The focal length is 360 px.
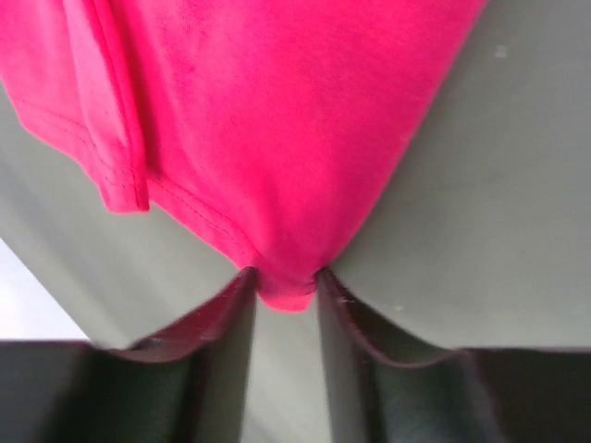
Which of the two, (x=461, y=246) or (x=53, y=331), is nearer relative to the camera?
(x=461, y=246)

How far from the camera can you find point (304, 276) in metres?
0.143

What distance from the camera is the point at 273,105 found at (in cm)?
11.1

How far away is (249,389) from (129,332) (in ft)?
0.456

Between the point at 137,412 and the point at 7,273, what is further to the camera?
the point at 7,273

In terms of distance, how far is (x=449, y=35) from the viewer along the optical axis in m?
0.081

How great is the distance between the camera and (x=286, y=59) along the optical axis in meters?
0.102

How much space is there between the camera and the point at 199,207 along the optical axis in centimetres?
15.4

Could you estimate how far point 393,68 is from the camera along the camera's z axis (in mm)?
90

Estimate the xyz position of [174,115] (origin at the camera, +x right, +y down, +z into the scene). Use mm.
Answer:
(-45, -39, 133)

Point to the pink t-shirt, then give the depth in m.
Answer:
(277,110), 0.111 m

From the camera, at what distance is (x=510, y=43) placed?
78 millimetres

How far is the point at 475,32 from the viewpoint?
8.0 cm

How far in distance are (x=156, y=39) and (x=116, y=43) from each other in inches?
0.71

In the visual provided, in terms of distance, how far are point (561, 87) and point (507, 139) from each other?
0.015m

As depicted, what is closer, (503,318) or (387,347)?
(387,347)

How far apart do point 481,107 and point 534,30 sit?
1.8cm

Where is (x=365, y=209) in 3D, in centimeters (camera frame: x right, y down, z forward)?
(2.3, -0.4, 11.6)
